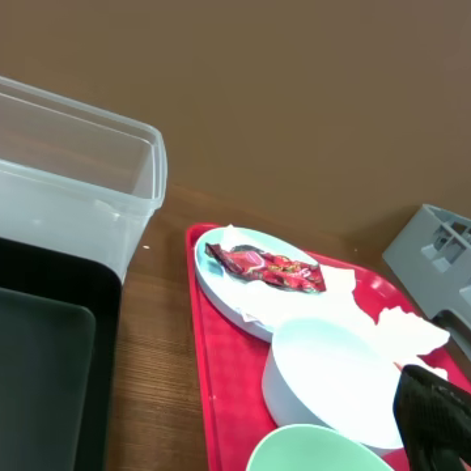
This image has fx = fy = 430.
How far forward must the end effector still travel before its fingertips draw level with the bowl at (330, 380), in m?

0.181

Give the lateral move that would center the gripper on the bowl at (330, 380). I need it in m. Positive means right.

0.109

